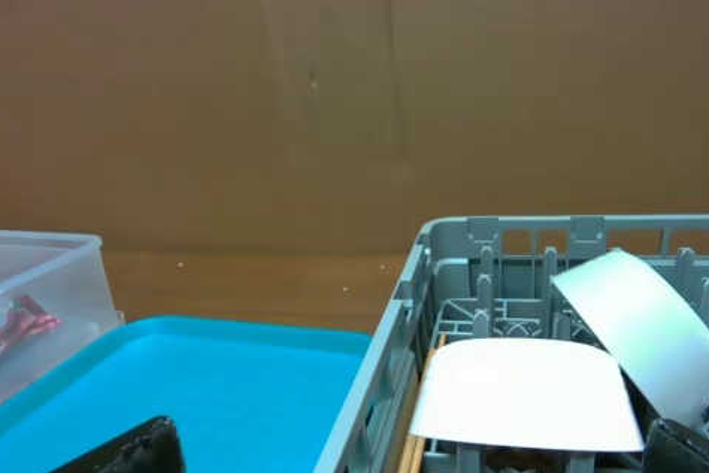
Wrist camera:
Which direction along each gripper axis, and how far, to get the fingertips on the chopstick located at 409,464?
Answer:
0.2 cm left, 17.7 cm down, 16.1 cm forward
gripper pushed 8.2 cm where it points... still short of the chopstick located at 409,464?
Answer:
yes
